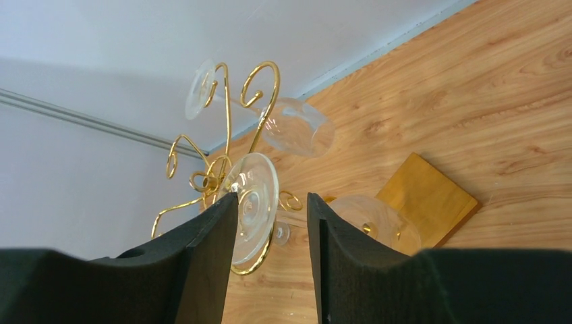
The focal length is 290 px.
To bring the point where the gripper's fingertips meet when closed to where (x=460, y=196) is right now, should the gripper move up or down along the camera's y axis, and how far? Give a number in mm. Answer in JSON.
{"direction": "down", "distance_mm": 28}

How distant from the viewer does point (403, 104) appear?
0.510 m

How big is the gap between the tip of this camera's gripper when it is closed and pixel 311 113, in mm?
227

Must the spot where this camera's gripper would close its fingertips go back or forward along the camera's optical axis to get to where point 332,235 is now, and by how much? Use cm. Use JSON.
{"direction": "back", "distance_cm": 6.2}

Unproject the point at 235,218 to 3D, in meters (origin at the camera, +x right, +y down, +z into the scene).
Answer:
(-0.022, 0.026, 0.132)

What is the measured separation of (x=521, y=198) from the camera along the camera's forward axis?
34.8cm

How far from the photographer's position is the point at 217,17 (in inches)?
21.88

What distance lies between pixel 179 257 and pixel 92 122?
1.065m

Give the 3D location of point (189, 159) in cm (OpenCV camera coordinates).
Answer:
(-36.9, -0.3, 113.9)

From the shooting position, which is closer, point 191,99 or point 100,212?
point 191,99

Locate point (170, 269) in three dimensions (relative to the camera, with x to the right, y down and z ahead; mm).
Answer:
(-24, 23, 61)

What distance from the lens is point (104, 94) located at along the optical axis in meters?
0.811

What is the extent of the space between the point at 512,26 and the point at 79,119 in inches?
43.45

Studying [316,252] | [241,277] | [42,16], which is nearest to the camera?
[316,252]

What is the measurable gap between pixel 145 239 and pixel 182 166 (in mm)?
294

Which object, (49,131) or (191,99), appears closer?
(191,99)

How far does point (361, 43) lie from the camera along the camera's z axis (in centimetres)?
59.8

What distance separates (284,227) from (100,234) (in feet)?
2.015

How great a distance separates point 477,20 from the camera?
1.465ft

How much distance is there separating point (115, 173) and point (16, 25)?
48.5cm

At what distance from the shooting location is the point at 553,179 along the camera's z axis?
330mm

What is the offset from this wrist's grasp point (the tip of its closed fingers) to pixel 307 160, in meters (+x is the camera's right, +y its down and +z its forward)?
(0.061, -0.018, 0.520)

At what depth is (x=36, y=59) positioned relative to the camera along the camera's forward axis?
69.1 cm

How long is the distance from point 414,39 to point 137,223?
95.2 centimetres

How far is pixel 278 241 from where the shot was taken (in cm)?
67.3

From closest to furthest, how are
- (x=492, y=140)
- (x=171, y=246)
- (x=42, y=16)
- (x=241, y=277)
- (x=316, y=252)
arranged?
1. (x=171, y=246)
2. (x=316, y=252)
3. (x=492, y=140)
4. (x=42, y=16)
5. (x=241, y=277)

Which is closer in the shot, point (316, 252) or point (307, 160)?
point (316, 252)
